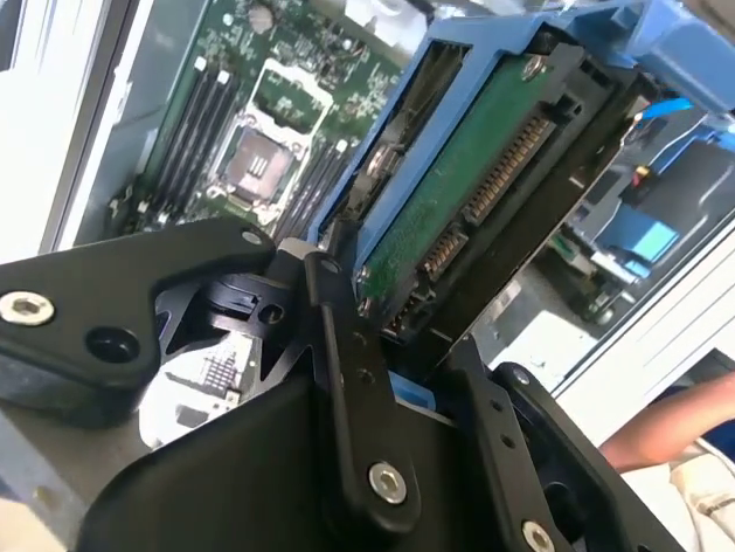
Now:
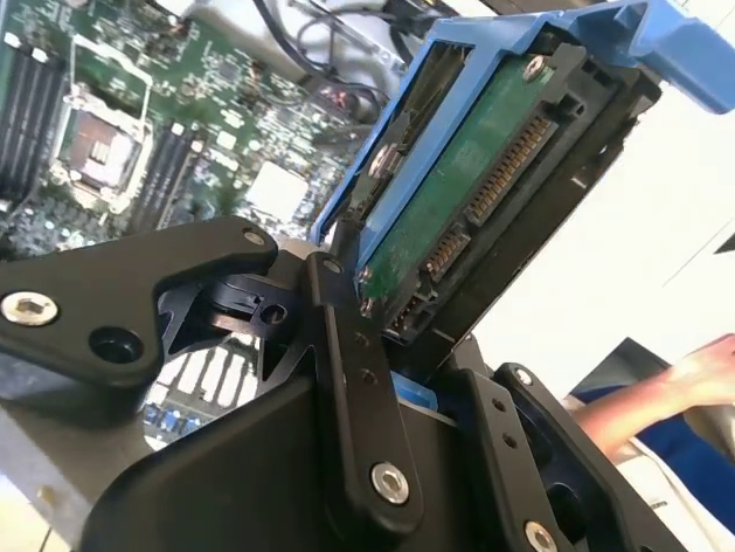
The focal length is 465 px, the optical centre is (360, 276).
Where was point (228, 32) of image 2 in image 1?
[393, 55]
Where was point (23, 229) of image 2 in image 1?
hidden
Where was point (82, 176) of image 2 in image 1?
[237, 188]
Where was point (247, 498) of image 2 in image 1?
on the gripper
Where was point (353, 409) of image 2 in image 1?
on the gripper
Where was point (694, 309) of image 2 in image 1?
out of view
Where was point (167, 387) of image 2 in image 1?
hidden
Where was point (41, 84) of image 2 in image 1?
[213, 103]
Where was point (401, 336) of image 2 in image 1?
moved
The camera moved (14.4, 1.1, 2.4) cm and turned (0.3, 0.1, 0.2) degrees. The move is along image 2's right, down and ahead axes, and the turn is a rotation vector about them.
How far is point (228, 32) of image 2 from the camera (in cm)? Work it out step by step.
Same point in image 1: (393, 55)
Lens distortion: small
With the camera's turn undone = (393, 55) rotated by (-0.3, -0.1, -0.2) degrees = (391, 58)
Disparity in x = 391 - 228 = 163 px
Pixels from centre = 391 - 360 = 31 px
Depth = (focal length * move right - pixels from centre * move ahead) / disparity = (465 * 14.4 - 31 * 2.4) / 163 = (6696 - 74.4) / 163 = 6621.6 / 163 = 40.6 cm
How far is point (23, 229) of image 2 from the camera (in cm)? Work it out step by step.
Same point in image 1: hidden, so can't triangulate
Estimated depth ~ 46.7 cm
